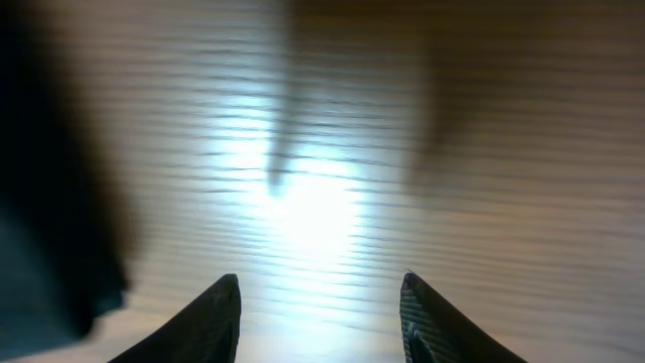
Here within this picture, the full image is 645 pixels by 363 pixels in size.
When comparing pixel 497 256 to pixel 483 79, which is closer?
pixel 483 79

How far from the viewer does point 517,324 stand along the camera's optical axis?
144mm

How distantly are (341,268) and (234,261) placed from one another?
0.044m

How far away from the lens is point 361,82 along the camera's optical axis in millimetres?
91

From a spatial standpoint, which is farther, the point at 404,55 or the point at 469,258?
the point at 469,258

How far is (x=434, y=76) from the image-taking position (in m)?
0.089

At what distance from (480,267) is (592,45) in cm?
8.2

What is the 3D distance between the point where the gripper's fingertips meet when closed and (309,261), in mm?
37

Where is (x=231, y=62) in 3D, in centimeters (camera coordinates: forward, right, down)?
(9.0, -2.4, -3.3)

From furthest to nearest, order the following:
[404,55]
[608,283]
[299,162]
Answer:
[608,283] → [299,162] → [404,55]

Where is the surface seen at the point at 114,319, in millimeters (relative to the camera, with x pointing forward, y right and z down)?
(164, -104, 71)

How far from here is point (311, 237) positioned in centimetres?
12.4

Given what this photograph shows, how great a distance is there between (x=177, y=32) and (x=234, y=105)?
24 mm

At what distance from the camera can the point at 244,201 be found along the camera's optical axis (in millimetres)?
117

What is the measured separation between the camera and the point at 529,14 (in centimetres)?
7.9

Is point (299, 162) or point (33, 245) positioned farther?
point (33, 245)

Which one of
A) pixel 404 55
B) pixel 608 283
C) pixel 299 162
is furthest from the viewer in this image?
pixel 608 283

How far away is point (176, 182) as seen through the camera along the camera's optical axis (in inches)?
4.50

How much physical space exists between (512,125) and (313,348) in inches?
5.39

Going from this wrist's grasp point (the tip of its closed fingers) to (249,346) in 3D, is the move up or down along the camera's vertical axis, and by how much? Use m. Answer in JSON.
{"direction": "down", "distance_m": 0.051}

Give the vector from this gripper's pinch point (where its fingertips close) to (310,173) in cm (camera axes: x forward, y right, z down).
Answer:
(1.4, -0.3, -3.7)

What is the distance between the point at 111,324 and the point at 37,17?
0.477ft

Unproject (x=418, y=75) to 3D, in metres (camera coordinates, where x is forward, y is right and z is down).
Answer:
(0.089, 0.027, -0.029)

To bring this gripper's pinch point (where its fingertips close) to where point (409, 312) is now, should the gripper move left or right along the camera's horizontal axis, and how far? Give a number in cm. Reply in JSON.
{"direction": "right", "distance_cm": 2.4}

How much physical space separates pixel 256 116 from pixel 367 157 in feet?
0.120

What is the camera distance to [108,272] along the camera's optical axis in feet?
0.472

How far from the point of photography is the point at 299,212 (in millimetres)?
118
